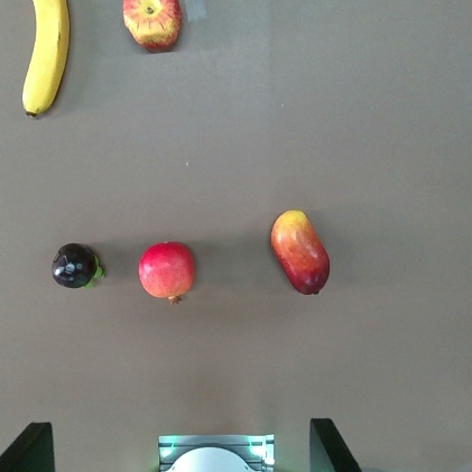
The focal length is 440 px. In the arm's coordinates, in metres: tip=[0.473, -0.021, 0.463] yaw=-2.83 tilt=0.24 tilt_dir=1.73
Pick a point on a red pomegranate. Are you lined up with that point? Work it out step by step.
Red pomegranate: pixel (167, 269)
Where the gripper would land: (216, 203)
Gap right in the image ≈ -0.064 m
Gap up in the image ≈ -0.076 m
Image right, in the arm's axes = (cos(yaw), sin(yaw)) = (cos(-2.83), sin(-2.83)) = (-0.952, -0.307)
Image up, in the arm's axes = (-sin(yaw), cos(yaw)) = (0.307, -0.952)
Move = gap right × image right + gap up × image up = -0.064 × (-0.952, -0.307) + (-0.076) × (0.307, -0.952) = (0.038, 0.092) m
Target = tip + move = (0.473, -0.021) + (0.038, 0.092) = (0.511, 0.071) m
Length of the move = √(0.038² + 0.092²) = 0.100 m
Lined up (within 0.02 m)? 0.100 ≥ 0.02, so no
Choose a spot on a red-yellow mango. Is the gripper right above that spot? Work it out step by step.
Red-yellow mango: pixel (299, 250)
Where the gripper would land: (216, 203)
Gap right in the image ≈ 0.109 m
Gap up in the image ≈ -0.052 m
Image right, in the arm's axes = (cos(yaw), sin(yaw)) = (cos(-2.83), sin(-2.83)) = (-0.952, -0.307)
Image up, in the arm's axes = (-sin(yaw), cos(yaw)) = (0.307, -0.952)
Move = gap right × image right + gap up × image up = 0.109 × (-0.952, -0.307) + (-0.052) × (0.307, -0.952) = (-0.120, 0.016) m
Target = tip + move = (0.473, -0.021) + (-0.120, 0.016) = (0.353, -0.005) m
Length of the move = √((-0.120)² + 0.016²) = 0.121 m
Lined up (within 0.02 m)? 0.121 ≥ 0.02, so no
